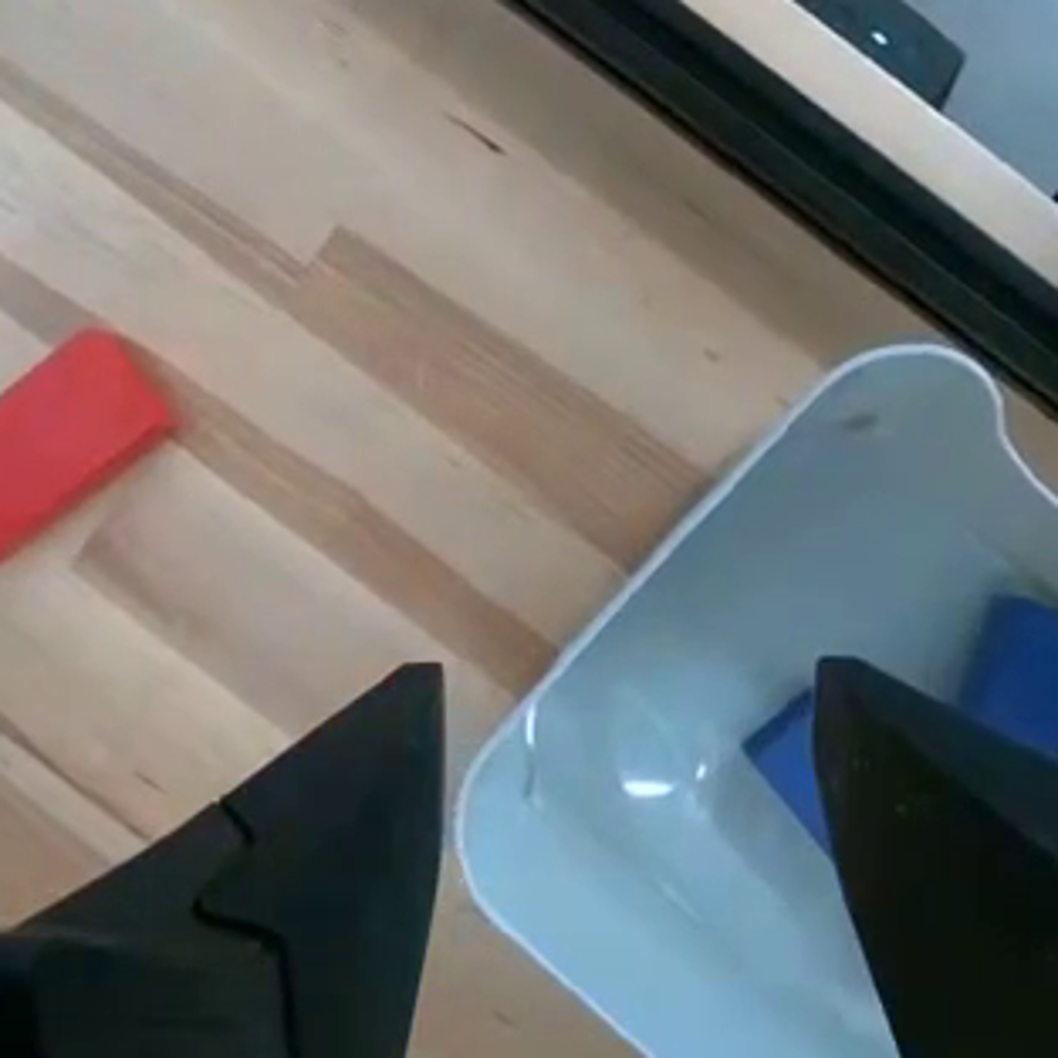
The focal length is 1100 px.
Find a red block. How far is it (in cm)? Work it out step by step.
Pixel: (79, 417)
Edges: (1, 396), (83, 499)
Apparent size = sqrt((83 - 1)^2 + (499 - 396)^2) = 132 px
Physical size ≈ 3.3 cm
Depth = focal length * physical size / apparent size = 1100 * 3.3 / 132 = 27.5 cm
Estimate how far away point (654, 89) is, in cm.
27.2
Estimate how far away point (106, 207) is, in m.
0.286
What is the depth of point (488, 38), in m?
0.284
